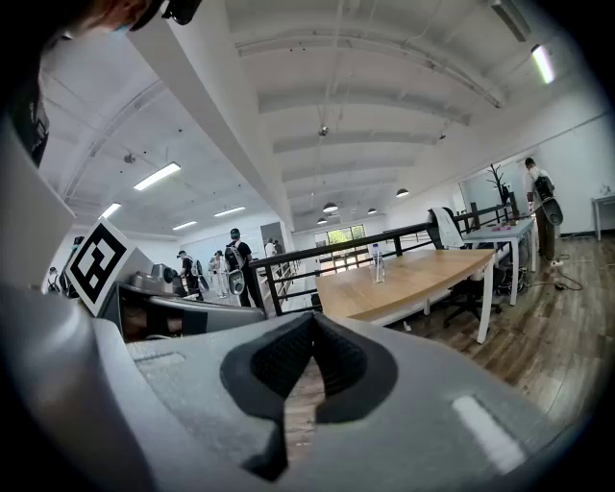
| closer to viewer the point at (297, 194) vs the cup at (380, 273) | the cup at (380, 273) |
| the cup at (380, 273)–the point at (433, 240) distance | 95 cm |
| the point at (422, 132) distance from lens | 318 cm |
